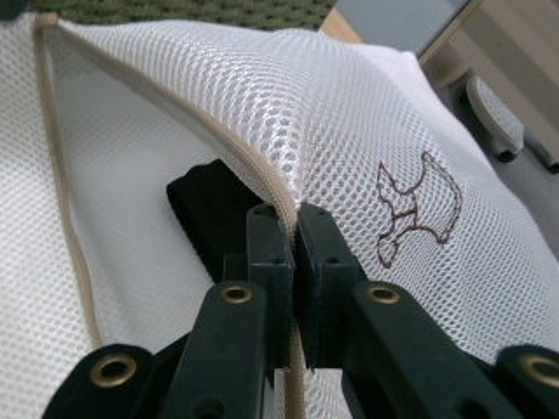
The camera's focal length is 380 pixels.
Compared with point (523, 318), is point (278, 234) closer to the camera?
yes
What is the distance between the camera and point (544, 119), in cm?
120.4
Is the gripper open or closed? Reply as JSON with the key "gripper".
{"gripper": "closed"}
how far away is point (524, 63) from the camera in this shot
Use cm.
119.3
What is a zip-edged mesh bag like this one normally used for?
Protecting clothes in the wash
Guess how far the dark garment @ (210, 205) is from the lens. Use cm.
24.1
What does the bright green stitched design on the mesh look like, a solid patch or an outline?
An outline, but it's brown, not green.
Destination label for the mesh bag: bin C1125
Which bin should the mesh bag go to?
The mesh bag should go to bin C1125.
